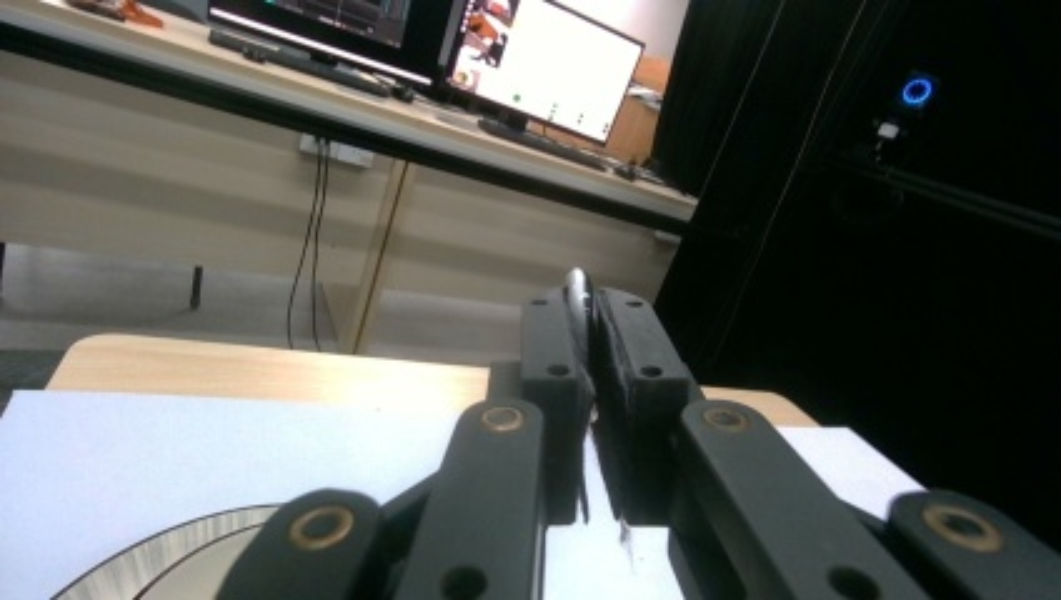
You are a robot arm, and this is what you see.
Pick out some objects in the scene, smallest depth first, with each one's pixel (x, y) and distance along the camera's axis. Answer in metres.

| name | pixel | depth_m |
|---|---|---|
| white paper sheet | [86, 478] | 0.266 |
| black keyboard | [253, 51] | 1.253 |
| white power socket | [339, 151] | 1.263 |
| black curtain | [912, 303] | 1.282 |
| black keyboard | [496, 128] | 1.635 |
| computer monitor | [549, 63] | 1.687 |

